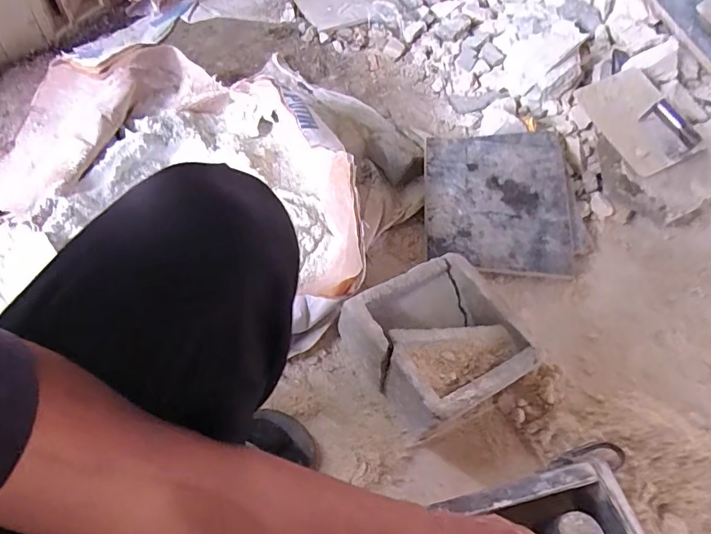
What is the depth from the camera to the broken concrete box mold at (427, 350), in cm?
67.2
